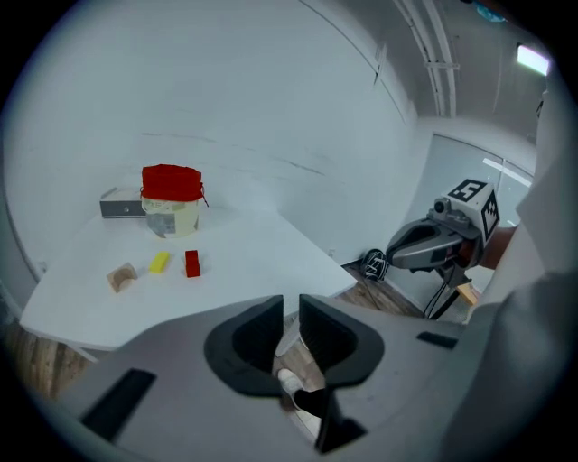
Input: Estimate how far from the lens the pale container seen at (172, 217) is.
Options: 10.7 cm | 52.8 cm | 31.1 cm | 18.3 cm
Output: 31.1 cm
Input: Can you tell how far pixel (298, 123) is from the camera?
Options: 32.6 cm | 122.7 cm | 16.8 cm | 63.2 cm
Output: 63.2 cm
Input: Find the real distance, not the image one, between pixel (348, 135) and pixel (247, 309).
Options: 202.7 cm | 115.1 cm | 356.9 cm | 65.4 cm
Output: 115.1 cm
